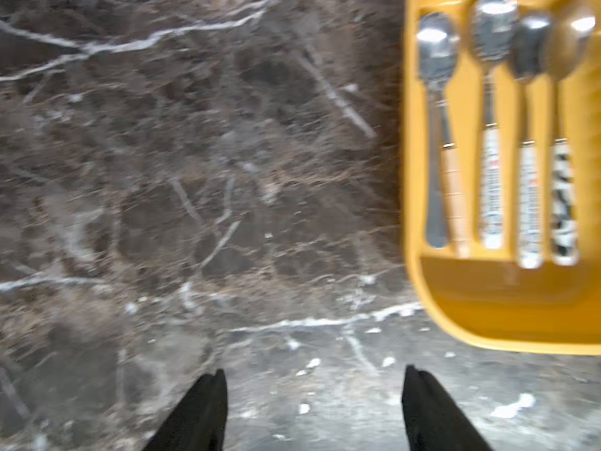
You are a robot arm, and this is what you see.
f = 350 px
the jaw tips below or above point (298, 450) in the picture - above
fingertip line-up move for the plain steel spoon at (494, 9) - 13.5 centimeters right and 7.9 centimeters up
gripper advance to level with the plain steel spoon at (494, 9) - 22.2 centimeters
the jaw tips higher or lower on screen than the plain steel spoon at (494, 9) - lower
